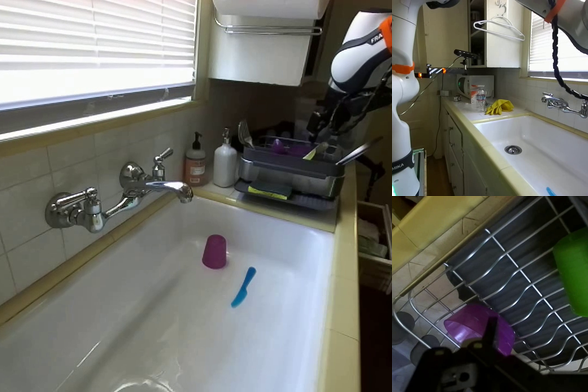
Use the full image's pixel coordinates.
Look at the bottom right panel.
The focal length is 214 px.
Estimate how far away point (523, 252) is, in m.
0.303
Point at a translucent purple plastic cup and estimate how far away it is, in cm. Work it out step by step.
Position in the image: (473, 320)
Opposite edges: (447, 318), (515, 335)
Apparent span = √((515 - 447)² + (335 - 318)²) = 70 px
Physical span ≈ 10.6 cm
Depth = focal length × physical span / apparent span = 214 × 10.6 / 70 = 32.4 cm
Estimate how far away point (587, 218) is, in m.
0.155
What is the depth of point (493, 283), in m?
0.343
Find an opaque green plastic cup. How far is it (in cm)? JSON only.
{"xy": [582, 274], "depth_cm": 22.9}
